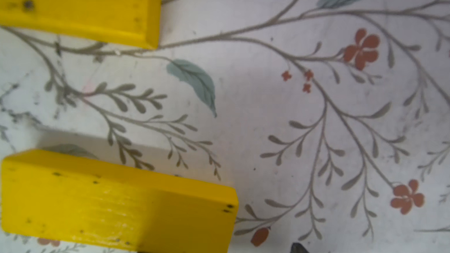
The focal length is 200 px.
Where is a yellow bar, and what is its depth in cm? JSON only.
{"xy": [83, 200], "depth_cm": 7.5}
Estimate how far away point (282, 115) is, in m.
0.089
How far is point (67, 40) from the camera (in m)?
0.076
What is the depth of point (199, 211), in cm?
8.0
